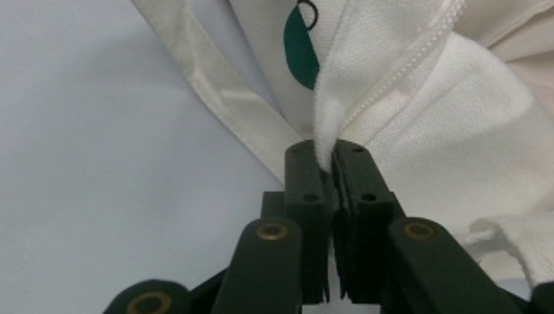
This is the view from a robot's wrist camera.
Operator: What's the range from the camera to the surface at (347, 23), in cm?
Robot: Depth: 9 cm.
Operator: distance the surface at (282, 107) and the surface at (56, 157)
In cm, please.
Robot: Close to 11 cm.
Operator: How far off is the surface at (12, 123) from whoever took this picture, in cm?
Robot: 17 cm from the camera.
